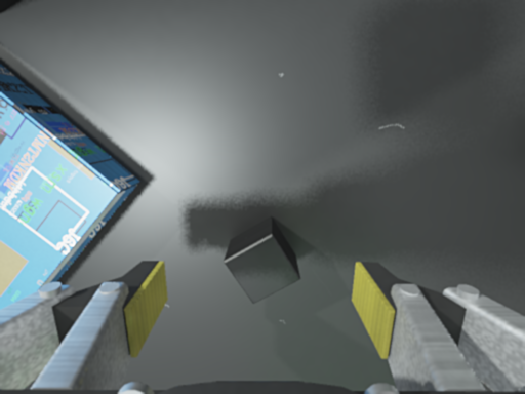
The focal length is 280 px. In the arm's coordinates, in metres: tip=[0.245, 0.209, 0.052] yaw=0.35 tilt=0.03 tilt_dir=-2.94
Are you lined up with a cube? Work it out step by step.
Cube: at (261, 261)
Where the gripper would land: (261, 265)
Offset right in the image ≈ 0.001 m
Offset up in the image ≈ 0.002 m
Image right, in the arm's axes = (cos(yaw), sin(yaw)) = (cos(0.35), sin(0.35)) = (0.939, 0.343)
Image up, in the arm's axes = (-sin(yaw), cos(yaw)) = (-0.343, 0.939)
Move = offset right × image right + offset up × image up = 0.001 × (0.939, 0.343) + 0.002 × (-0.343, 0.939) = (0.000, 0.002) m
Target = tip + move = (0.245, 0.209) + (0.000, 0.002) = (0.245, 0.211) m
Length of the move = √(0.000² + 0.002²) = 0.002 m
Lined up (within 0.02 m)? 0.002 < 0.02, so yes
